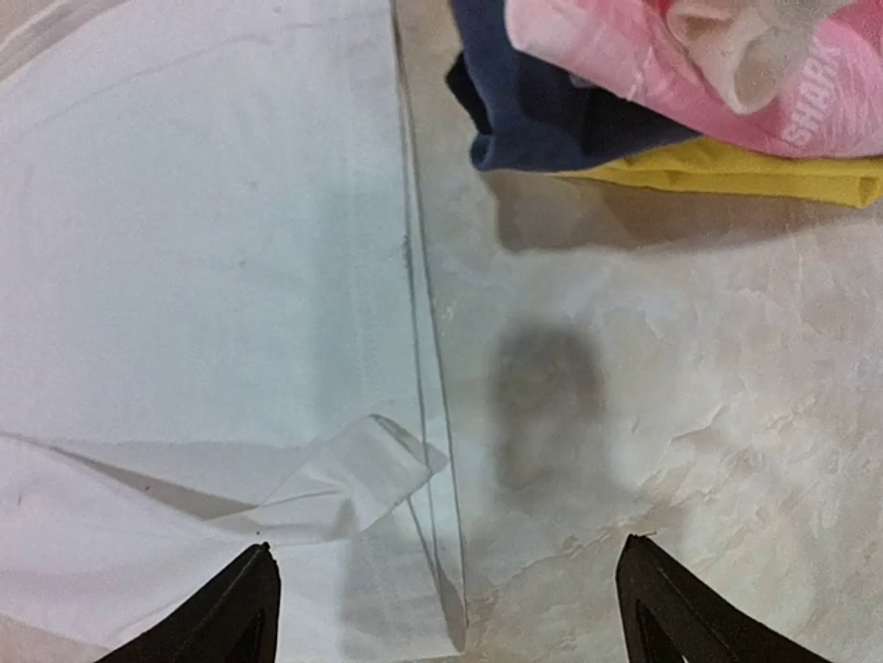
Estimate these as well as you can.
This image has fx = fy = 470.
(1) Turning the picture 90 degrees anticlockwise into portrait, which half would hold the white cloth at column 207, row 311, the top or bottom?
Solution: bottom
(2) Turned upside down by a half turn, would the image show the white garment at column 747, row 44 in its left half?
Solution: yes
